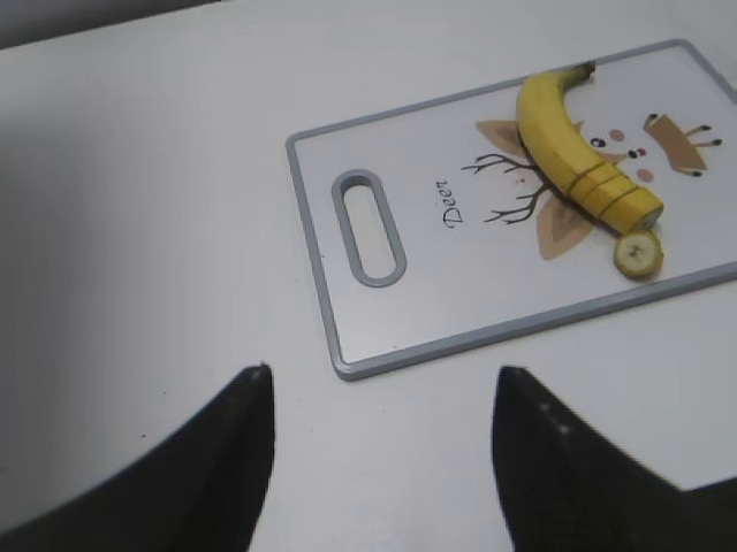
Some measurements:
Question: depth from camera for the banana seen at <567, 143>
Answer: Roughly 397 millimetres

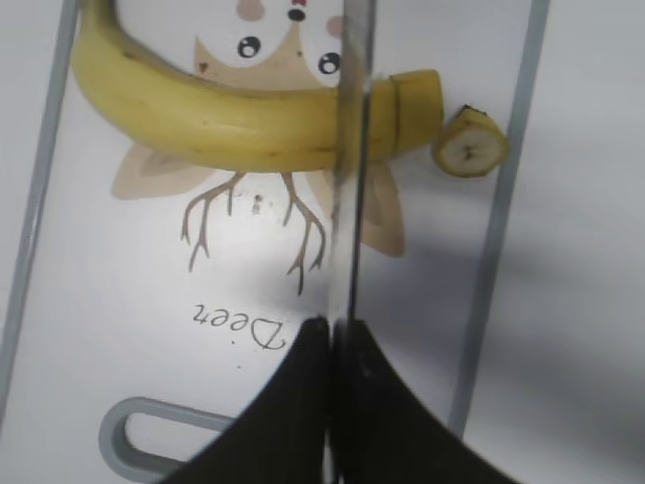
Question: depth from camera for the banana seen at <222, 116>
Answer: Roughly 197 millimetres

